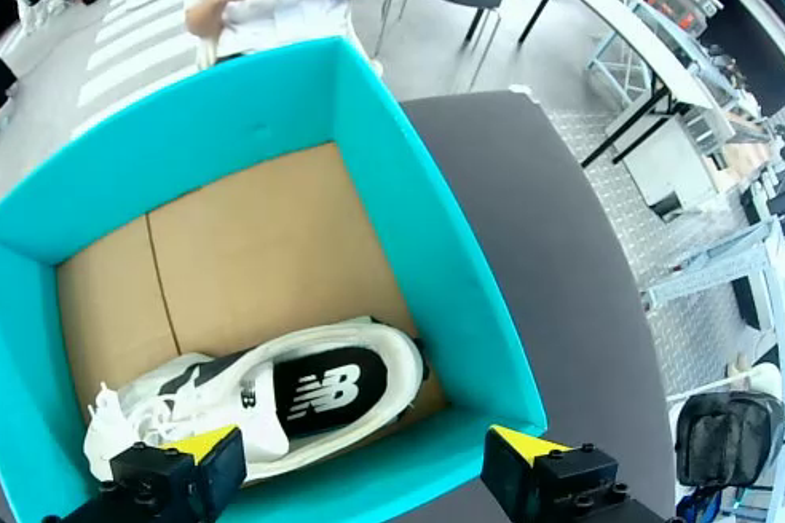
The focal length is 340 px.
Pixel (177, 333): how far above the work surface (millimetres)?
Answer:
0 mm
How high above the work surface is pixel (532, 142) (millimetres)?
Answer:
0 mm
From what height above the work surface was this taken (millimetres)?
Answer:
289 mm
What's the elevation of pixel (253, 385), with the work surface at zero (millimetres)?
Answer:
95 mm
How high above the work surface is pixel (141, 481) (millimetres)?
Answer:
217 mm
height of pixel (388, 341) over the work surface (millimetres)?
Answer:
119 mm
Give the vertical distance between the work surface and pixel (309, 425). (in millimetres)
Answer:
45 mm
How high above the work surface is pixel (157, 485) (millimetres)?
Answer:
217 mm
